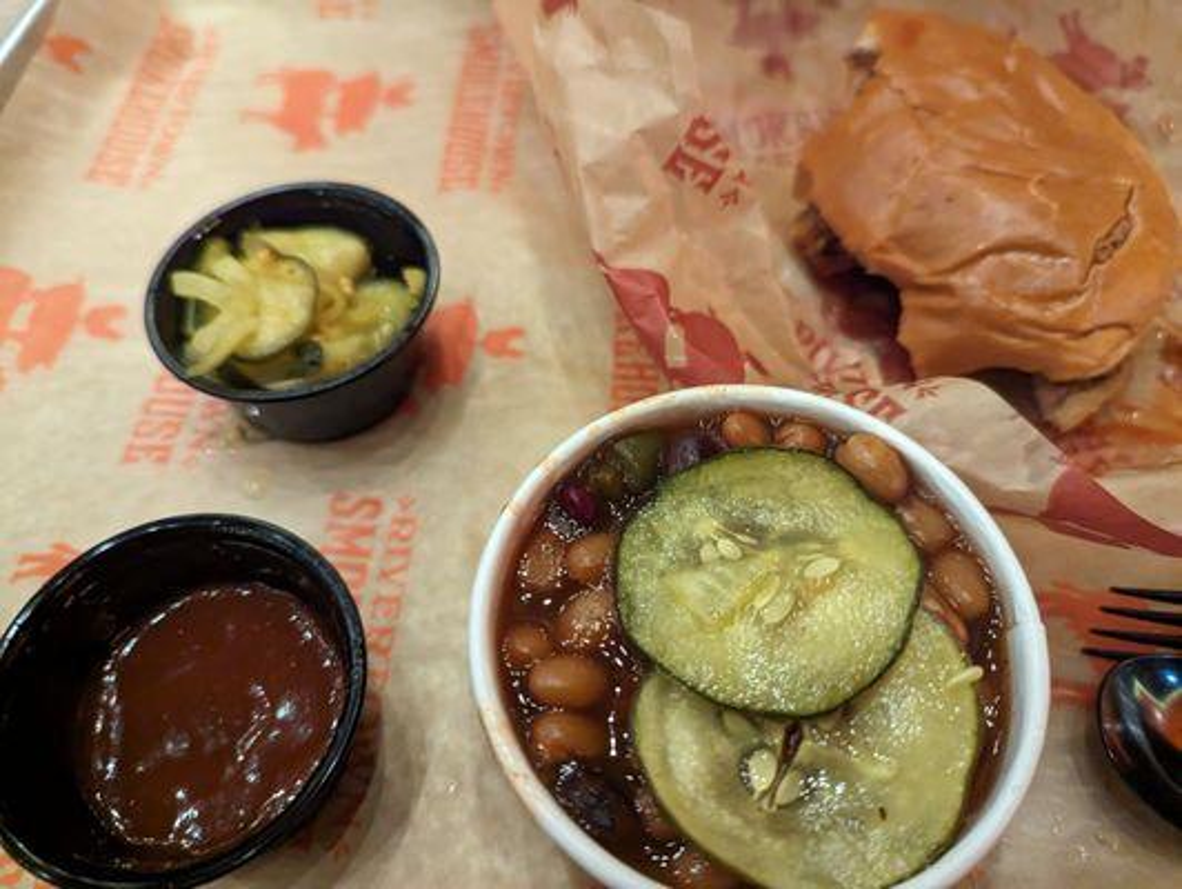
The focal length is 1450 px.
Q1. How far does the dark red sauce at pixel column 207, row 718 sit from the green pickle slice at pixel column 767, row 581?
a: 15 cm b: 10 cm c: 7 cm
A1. b

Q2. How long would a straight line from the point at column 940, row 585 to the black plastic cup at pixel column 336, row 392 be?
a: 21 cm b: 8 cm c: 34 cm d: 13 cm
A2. d

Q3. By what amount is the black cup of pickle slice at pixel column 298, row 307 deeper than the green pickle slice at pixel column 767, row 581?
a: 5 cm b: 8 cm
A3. b

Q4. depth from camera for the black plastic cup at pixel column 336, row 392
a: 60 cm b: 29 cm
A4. b

